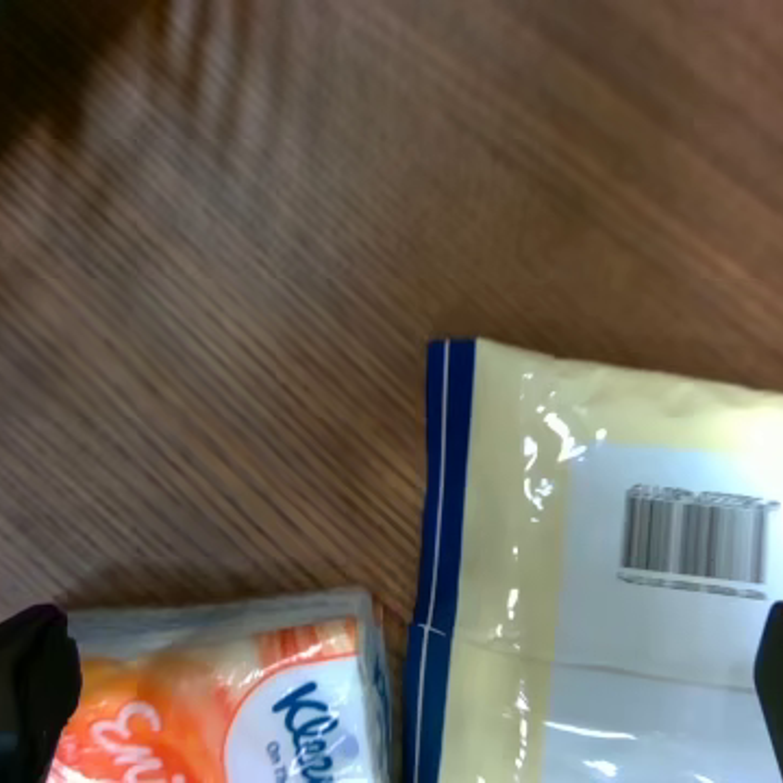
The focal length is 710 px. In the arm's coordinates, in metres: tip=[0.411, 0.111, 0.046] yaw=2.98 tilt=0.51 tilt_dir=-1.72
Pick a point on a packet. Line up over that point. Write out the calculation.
Packet: pixel (655, 501)
Spot straight below the gripper: (411, 563)
Gap right in the image ≈ 0.048 m
Gap up in the image ≈ 0.016 m
Image right, in the arm's axes = (cos(yaw), sin(yaw)) = (cos(2.98), sin(2.98)) = (-0.987, 0.161)
Image up, in the arm's axes = (-sin(yaw), cos(yaw)) = (-0.161, -0.987)
Move = gap right × image right + gap up × image up = 0.048 × (-0.987, 0.161) + 0.016 × (-0.161, -0.987) = (-0.050, -0.008) m
Target = tip + move = (0.411, 0.111) + (-0.050, -0.008) = (0.361, 0.103) m
Length of the move = √((-0.050)² + (-0.008)²) = 0.051 m
Lined up before the move (within 0.02 m)? 0.051 ≥ 0.02, so no
